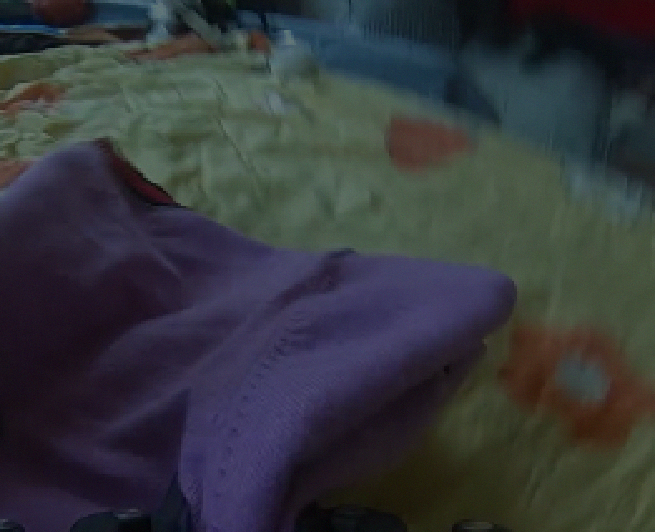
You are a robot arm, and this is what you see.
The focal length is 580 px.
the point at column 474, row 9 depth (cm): 173
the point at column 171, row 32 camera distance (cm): 84
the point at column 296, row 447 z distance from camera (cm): 11
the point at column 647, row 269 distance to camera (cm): 41
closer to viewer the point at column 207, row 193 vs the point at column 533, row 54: point at column 207, row 193
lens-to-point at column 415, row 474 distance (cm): 22
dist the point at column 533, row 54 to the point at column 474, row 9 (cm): 23
